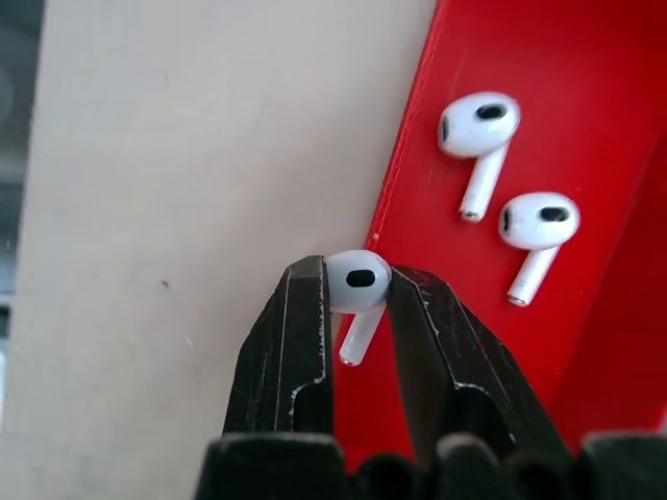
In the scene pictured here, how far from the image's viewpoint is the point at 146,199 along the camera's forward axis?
11.5cm

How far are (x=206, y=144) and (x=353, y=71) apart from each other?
0.046 meters

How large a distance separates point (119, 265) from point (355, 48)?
91 millimetres

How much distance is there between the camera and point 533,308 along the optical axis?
0.435ft

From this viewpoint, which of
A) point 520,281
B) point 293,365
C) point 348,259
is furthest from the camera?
point 520,281

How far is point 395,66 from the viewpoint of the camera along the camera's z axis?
11.5cm

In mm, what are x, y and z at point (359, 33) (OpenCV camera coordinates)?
(9, -59, 113)

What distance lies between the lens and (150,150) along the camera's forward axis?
113 millimetres

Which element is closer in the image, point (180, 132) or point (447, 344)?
point (447, 344)

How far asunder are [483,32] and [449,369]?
9.6 centimetres

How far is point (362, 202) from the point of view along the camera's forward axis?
0.398 feet

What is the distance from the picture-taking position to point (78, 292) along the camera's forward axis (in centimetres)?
11.7

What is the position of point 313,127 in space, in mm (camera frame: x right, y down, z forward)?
(-4, -34, 116)

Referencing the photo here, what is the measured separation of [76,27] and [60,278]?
68 millimetres

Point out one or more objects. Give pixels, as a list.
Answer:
- red tray [584, 125]

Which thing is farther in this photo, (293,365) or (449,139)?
(449,139)

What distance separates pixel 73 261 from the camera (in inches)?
4.55

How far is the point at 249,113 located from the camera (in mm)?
114
